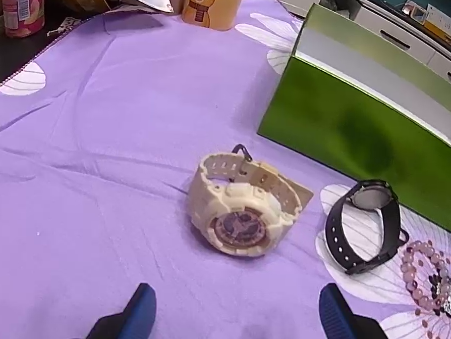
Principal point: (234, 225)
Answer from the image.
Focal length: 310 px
camera frame is x right, y down, z forward. where is the cream-strapped watch, in centimeters? (0.3, 0.3, 15.0)
